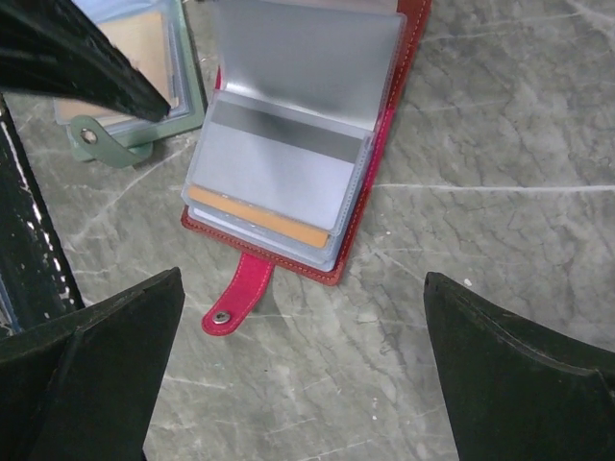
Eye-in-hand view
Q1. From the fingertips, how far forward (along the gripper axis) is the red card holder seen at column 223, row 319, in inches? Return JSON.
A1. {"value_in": 1.1}

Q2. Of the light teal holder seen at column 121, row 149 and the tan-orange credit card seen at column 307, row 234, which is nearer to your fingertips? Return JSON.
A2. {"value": "tan-orange credit card"}

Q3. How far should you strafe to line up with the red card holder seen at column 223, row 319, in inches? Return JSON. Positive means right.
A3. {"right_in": -1.8}

